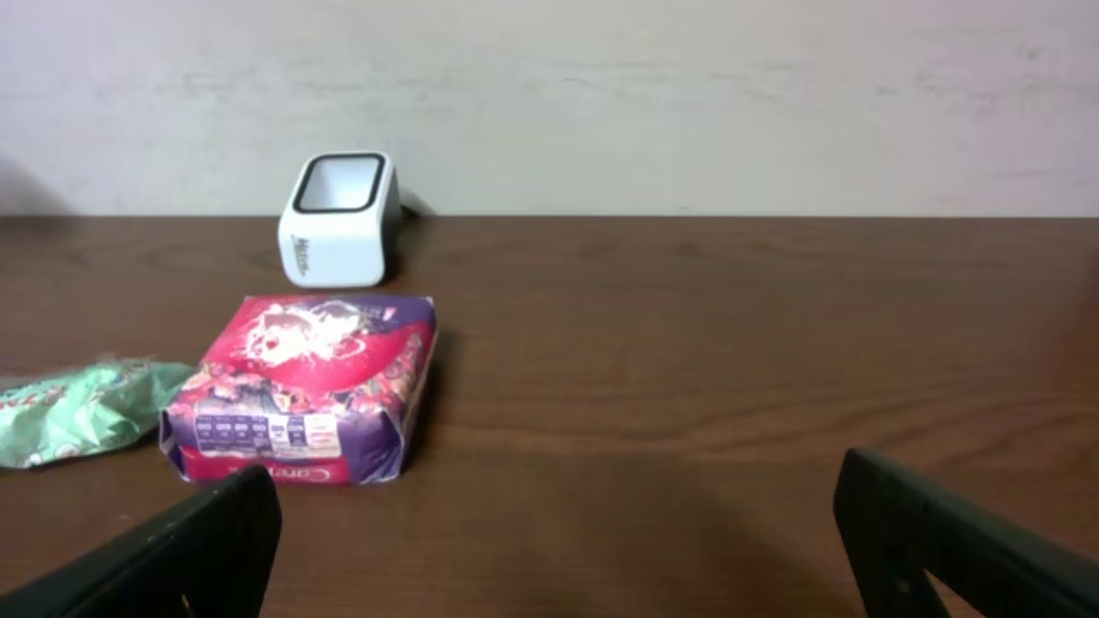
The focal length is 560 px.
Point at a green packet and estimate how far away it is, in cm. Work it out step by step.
Location: (81, 412)
Opposite edges: (86, 367), (103, 451)
Size in pixels = √((103 - 86)² + (451 - 367)²) = 86 px
Actual size ≈ 5.1 cm
Depth = focal length × actual size / size in pixels = 560 × 5.1 / 86 = 33.2 cm
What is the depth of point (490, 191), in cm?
59.5
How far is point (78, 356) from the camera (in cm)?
41.1
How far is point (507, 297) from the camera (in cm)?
46.2
